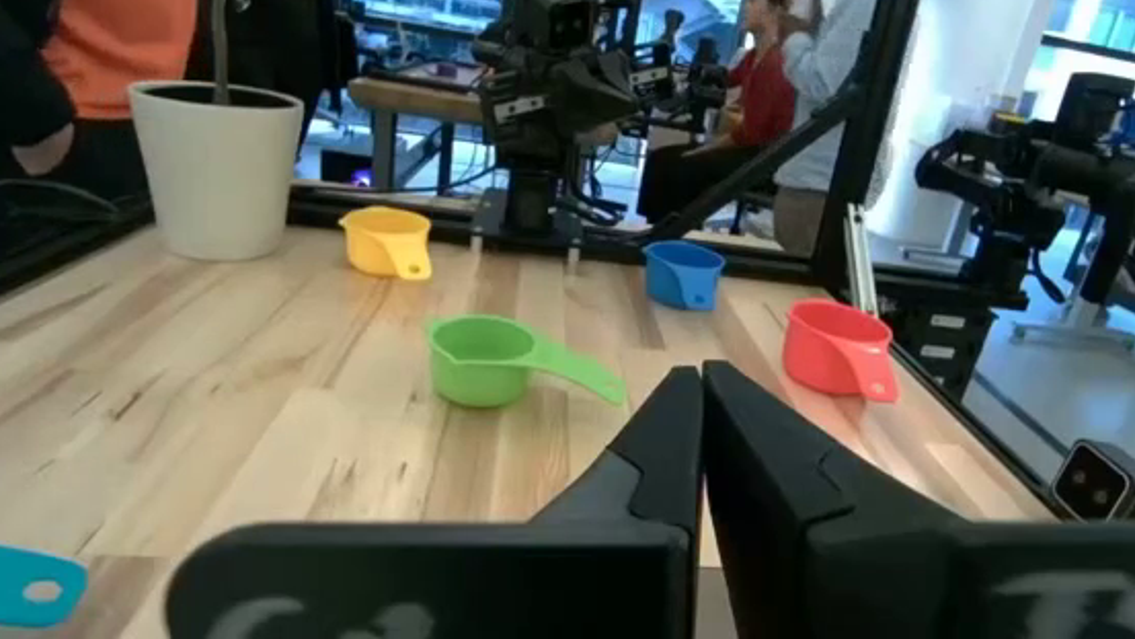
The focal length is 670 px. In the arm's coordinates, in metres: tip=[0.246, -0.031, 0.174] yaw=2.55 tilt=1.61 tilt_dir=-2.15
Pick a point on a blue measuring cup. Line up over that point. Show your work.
Blue measuring cup: at (29, 584)
Spot straight below the gripper: below the image
Offset right in the image ≈ -0.206 m
Offset up in the image ≈ 0.095 m
Image right, in the arm's axes = (cos(yaw), sin(yaw)) = (cos(2.55), sin(2.55)) = (-0.830, 0.558)
Image up, in the arm's axes = (-sin(yaw), cos(yaw)) = (-0.558, -0.830)
Move = offset right × image right + offset up × image up = -0.206 × (-0.830, 0.558) + 0.095 × (-0.558, -0.830) = (0.118, -0.194) m
Goal = tip + move = (0.246, -0.031) + (0.118, -0.194) = (0.364, -0.225) m
Length of the move = √(0.118² + (-0.194)²) = 0.227 m
Lined up before moving (within 0.02 m)? 0.227 ≥ 0.02, so no
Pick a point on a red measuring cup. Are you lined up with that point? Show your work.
Red measuring cup: at (838, 340)
Spot straight below the gripper: below the image
Offset right in the image ≈ 0.172 m
Offset up in the image ≈ 0.390 m
Image right, in the arm's axes = (cos(yaw), sin(yaw)) = (cos(2.55), sin(2.55)) = (-0.830, 0.558)
Image up, in the arm's axes = (-sin(yaw), cos(yaw)) = (-0.558, -0.830)
Move = offset right × image right + offset up × image up = 0.172 × (-0.830, 0.558) + 0.390 × (-0.558, -0.830) = (-0.360, -0.228) m
Goal = tip + move = (0.246, -0.031) + (-0.360, -0.228) = (-0.114, -0.259) m
Length of the move = √((-0.360)² + (-0.228)²) = 0.426 m
Lined up (within 0.02 m)? 0.426 ≥ 0.02, so no
